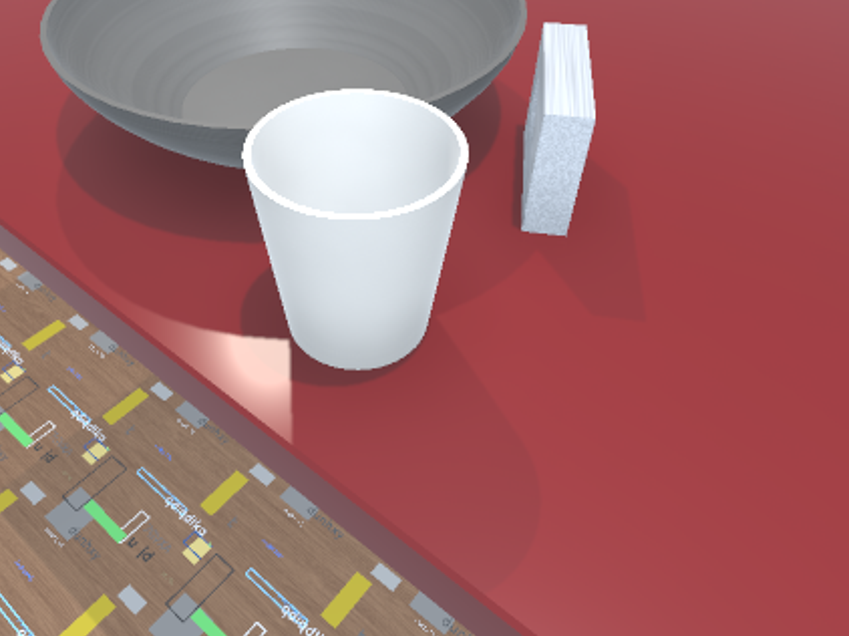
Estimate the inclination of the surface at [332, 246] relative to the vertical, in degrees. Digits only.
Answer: 6
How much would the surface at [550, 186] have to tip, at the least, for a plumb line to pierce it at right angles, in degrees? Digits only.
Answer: 90
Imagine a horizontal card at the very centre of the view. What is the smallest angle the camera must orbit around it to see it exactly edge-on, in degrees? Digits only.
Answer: 48
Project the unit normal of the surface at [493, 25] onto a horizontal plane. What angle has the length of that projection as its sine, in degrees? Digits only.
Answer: 55
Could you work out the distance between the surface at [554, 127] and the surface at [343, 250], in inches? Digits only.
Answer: 4.9
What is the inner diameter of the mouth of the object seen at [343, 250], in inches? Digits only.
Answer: 2.8
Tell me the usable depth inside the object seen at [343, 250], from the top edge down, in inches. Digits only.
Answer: 3.2
